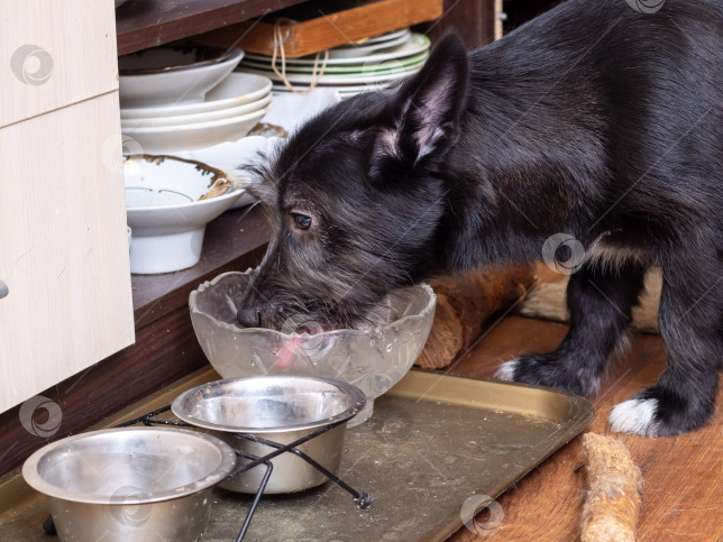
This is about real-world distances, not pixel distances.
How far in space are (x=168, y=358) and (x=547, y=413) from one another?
739 millimetres

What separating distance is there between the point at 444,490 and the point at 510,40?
84 cm

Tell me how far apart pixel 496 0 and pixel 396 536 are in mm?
1782

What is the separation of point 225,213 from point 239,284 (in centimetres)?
43

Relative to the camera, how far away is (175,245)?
2271mm

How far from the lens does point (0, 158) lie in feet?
5.35

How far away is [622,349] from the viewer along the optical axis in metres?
2.45

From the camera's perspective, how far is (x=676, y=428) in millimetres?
2177

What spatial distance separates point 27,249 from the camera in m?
1.71

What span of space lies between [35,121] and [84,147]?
13cm

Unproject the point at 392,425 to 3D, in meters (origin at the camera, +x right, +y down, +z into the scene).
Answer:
(0.06, 0.29, 2.13)

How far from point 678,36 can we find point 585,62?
170 millimetres

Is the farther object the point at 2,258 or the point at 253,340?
the point at 253,340

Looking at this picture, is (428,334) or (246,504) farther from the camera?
(428,334)

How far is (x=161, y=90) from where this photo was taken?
2.43 metres

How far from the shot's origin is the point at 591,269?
2389 mm

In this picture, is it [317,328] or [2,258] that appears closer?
[2,258]

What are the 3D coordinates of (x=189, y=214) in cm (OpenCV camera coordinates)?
(-33, -11, 220)

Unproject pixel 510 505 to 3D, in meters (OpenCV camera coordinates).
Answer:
(0.25, 0.39, 1.91)

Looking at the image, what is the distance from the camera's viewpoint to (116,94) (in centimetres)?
185

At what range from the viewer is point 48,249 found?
1759 millimetres
